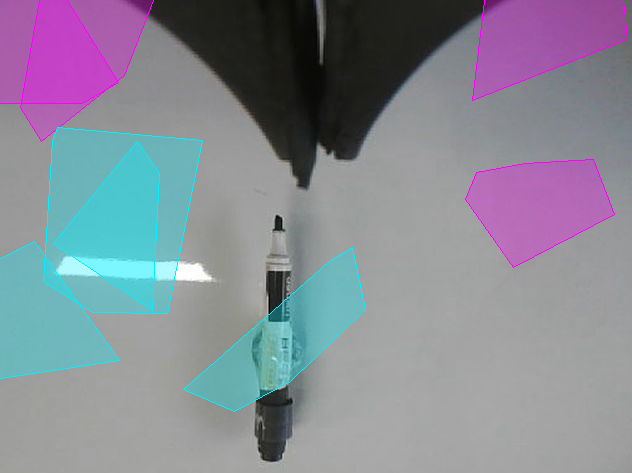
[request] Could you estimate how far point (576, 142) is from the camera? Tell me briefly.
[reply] About 360mm from the camera.
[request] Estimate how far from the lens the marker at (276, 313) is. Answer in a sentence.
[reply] It's about 334mm away.
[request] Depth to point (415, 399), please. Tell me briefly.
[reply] Maybe 363mm.
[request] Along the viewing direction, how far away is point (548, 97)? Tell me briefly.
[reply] About 358mm.
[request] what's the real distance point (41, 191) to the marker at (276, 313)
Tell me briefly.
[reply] About 152mm, straight-line.
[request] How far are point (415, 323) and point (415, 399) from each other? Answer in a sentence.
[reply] The distance is about 46mm.
